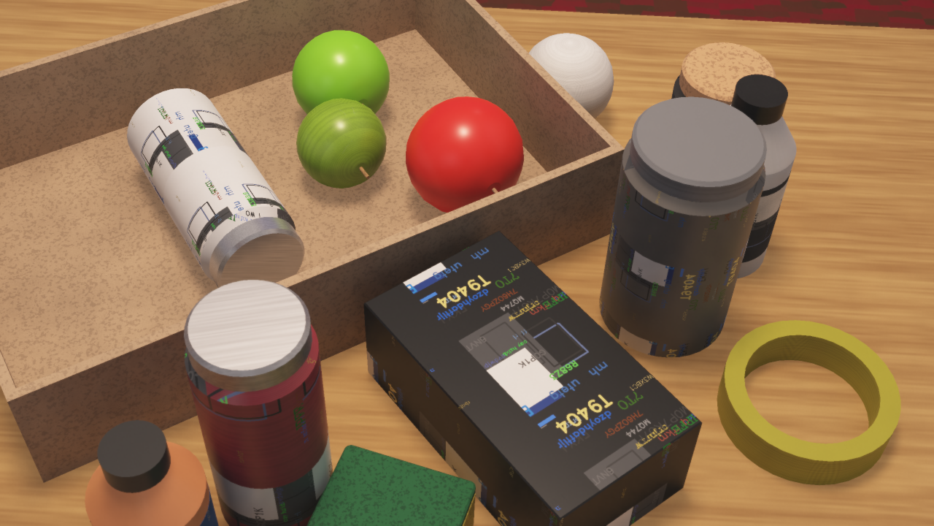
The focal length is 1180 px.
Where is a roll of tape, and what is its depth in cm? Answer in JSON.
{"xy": [792, 450], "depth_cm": 64.2}
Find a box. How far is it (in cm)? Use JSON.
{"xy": [527, 392], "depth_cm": 61.4}
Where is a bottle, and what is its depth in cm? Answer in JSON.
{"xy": [147, 481], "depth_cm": 52.3}
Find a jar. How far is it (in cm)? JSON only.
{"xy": [260, 402], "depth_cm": 52.6}
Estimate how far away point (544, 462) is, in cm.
58.6
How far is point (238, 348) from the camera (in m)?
0.521
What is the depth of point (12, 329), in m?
0.712
